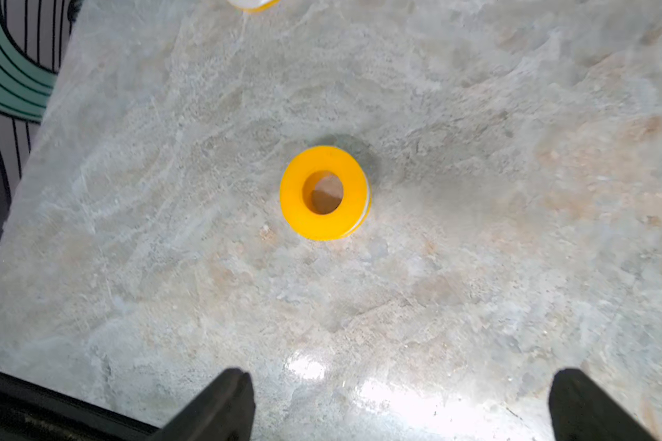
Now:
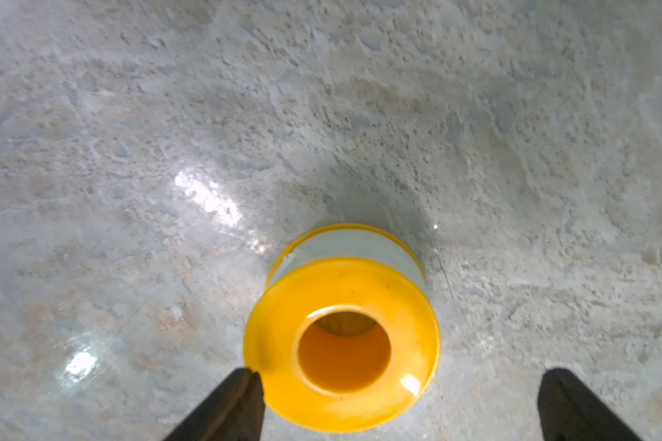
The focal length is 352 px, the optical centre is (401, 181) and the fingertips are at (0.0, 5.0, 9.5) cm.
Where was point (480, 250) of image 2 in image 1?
[381, 127]
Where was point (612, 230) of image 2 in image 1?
[436, 83]
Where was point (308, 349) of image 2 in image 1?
[312, 199]
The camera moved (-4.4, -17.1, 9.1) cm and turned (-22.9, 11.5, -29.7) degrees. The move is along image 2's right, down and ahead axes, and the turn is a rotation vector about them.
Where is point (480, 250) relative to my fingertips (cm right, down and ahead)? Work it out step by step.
In image 1: (381, 127)
Lens distortion: small
With the camera's turn undone = (381, 127) rotated by (22.9, -11.5, 29.7) degrees = (378, -57)
Parallax in y = -57 - 250 = -307 px
Pixels from centre = -57 - 181 = -238 px
Depth = (focal length * move down - pixels from centre * move ahead) / parallax = (352 * (-17.1) - (-238) * 9.1) / (-307) = (-6019.2 - (-2165.8)) / (-307) = -3853.4 / (-307) = 12.6 cm
Right of the camera: about 2.8 cm
Down from the camera: about 2.3 cm
Offset = (right, down, depth) - fingertips = (2.8, 2.3, 12.6) - (0.0, 5.0, 9.5) = (2.8, -2.7, 3.1) cm
Between the fingers? no
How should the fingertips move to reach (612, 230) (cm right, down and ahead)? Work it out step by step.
In image 1: (436, 83)
Lens distortion: small
With the camera's turn undone = (436, 83) rotated by (22.9, -11.5, 29.7) degrees = (461, -68)
Parallax in y = -68 - 230 = -298 px
Pixels from centre = -68 - 181 = -249 px
Depth = (focal length * move down - pixels from centre * move ahead) / parallax = (352 * (-17.1) - (-249) * 9.1) / (-298) = (-6019.2 - (-2265.9)) / (-298) = -3753.3 / (-298) = 12.6 cm
Right of the camera: about 7.6 cm
Down from the camera: about 1.6 cm
Offset = (right, down, depth) - fingertips = (7.6, 1.6, 12.6) - (0.0, 5.0, 9.5) = (7.6, -3.4, 3.1) cm
Between the fingers? no
